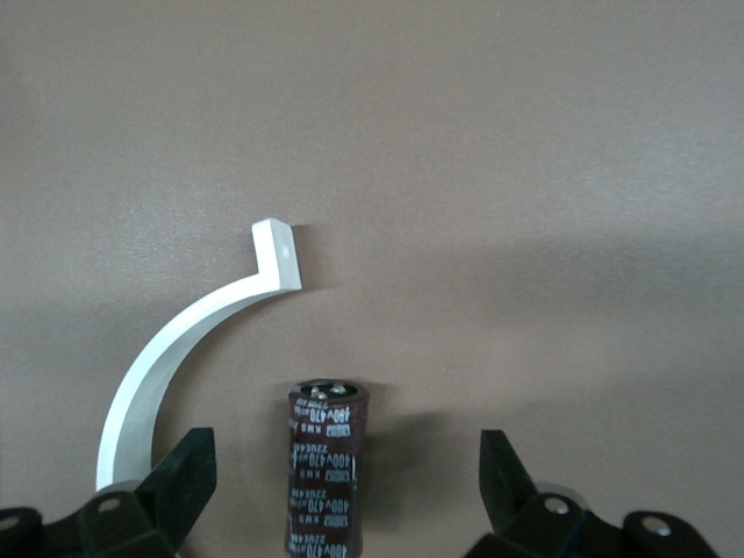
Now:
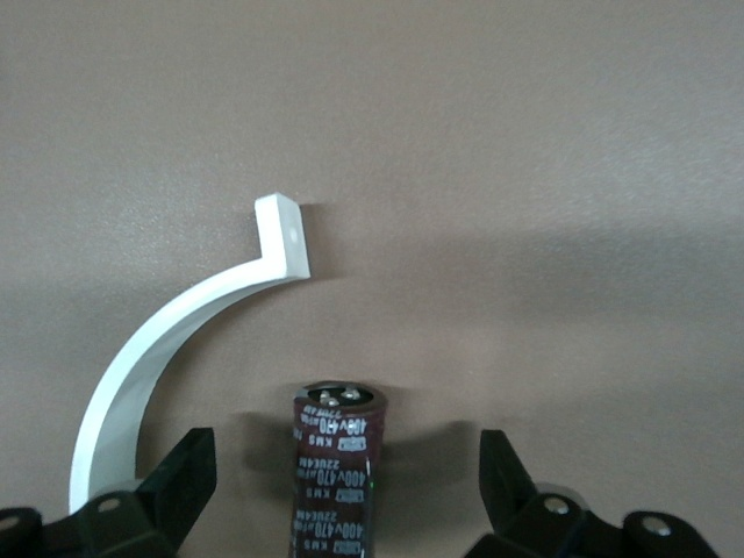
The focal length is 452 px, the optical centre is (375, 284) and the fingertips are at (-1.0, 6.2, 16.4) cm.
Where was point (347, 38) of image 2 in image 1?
[329, 82]
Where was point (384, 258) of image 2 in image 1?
[365, 271]
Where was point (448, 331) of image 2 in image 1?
[424, 334]
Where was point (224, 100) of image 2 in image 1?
[225, 137]
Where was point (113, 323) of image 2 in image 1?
[130, 332]
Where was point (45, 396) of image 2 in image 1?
[72, 398]
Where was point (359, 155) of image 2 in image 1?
[342, 181]
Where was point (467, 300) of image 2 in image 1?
[439, 306]
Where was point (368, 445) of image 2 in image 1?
[352, 432]
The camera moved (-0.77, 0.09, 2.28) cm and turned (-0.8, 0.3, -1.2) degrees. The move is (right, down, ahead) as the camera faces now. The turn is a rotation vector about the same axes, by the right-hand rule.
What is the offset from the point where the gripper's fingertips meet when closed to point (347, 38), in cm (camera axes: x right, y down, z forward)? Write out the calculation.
In image 1: (329, 82)
Lens distortion: small
Without the rotation = (329, 82) rotated by (0.8, -0.3, 1.2) degrees = (331, 73)
Shift in y = 73 - 38 = 35 px
Pixels from centre = 73 - 284 = -211 px
Depth = (focal length · move down - pixels from centre · move ahead) / shift = (452 · 0.09 - (-211) · 2.28) / 35 = (40.68 - (-481.08)) / 35 = 521.76 / 35 = 14.9 cm
Right of the camera = (x - centre x) · depth / focal length = (347 - 375) · 14.9 / 452 = -0.9 cm
Down from the camera = (y - centre y) · depth / focal length = (38 - 284) · 14.9 / 452 = -8.1 cm
Offset = (right, down, depth) - fingertips = (-0.9, -8.1, 14.9) - (-1.0, 6.2, 16.4) = (0.1, -14.3, -1.5) cm
Would closing now pinch that exact spot? no
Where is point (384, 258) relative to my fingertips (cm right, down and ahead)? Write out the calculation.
In image 1: (365, 271)
Lens distortion: small
Without the rotation = (365, 271) rotated by (0.8, -0.3, 1.2) degrees = (363, 264)
Shift in x = 363 - 384 = -21 px
Pixels from centre = 363 - 375 = -12 px
Depth = (focal length · move right - pixels from centre · move ahead) / shift = (452 · (-0.77) - (-12) · 2.28) / (-21) = (-348.04 - (-27.36)) / (-21) = -320.68 / (-21) = 15.3 cm
Right of the camera = (x - centre x) · depth / focal length = (384 - 375) · 15.3 / 452 = 0.3 cm
Down from the camera = (y - centre y) · depth / focal length = (258 - 284) · 15.3 / 452 = -0.9 cm
Offset = (right, down, depth) - fingertips = (0.3, -0.9, 15.3) - (-1.0, 6.2, 16.4) = (1.3, -7.1, -1.1) cm
Would closing now pinch that exact spot? no
